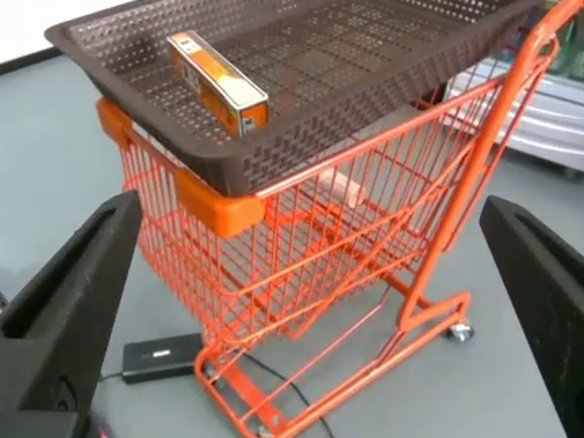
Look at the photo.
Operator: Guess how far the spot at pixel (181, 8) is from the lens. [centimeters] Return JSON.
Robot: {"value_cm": 56.1}
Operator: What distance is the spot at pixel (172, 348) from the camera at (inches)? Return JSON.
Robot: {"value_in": 44.1}
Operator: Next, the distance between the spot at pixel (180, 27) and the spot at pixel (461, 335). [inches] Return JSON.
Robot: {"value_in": 39.4}
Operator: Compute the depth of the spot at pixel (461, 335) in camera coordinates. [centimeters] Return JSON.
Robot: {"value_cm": 116.0}
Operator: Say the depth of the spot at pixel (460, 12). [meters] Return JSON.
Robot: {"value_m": 0.629}
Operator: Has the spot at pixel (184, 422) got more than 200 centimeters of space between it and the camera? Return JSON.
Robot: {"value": false}
